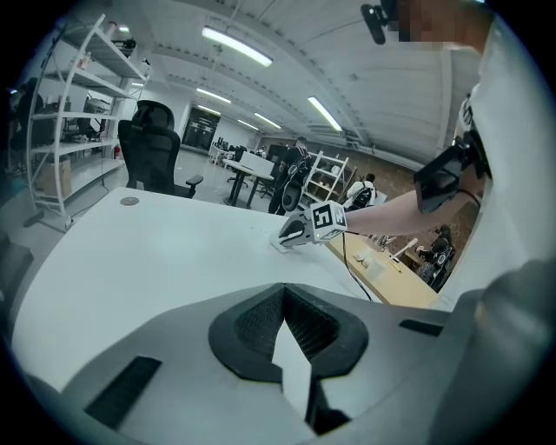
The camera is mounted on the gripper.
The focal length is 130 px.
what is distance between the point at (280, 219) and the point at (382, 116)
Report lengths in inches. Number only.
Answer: 122.8
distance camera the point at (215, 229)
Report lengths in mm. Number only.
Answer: 342
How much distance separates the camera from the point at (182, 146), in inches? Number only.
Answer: 188.4
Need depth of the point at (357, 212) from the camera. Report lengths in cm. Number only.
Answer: 31.9
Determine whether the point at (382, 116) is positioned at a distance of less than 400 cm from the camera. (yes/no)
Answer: Yes.
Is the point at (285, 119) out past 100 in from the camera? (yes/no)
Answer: Yes.
